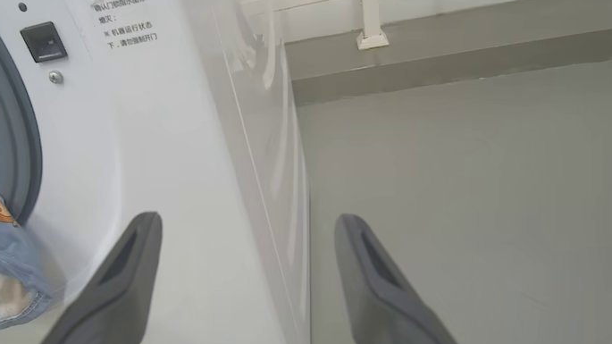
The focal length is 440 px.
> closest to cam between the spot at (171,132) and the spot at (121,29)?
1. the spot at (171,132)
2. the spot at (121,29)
2.
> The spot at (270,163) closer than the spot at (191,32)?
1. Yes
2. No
2.
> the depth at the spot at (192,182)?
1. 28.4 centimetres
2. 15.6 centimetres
1.
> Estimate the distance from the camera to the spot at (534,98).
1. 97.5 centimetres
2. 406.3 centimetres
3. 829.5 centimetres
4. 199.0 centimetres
1.
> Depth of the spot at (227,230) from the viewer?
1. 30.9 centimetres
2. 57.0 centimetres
1.
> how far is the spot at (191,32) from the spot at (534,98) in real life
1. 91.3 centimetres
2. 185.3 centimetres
1.
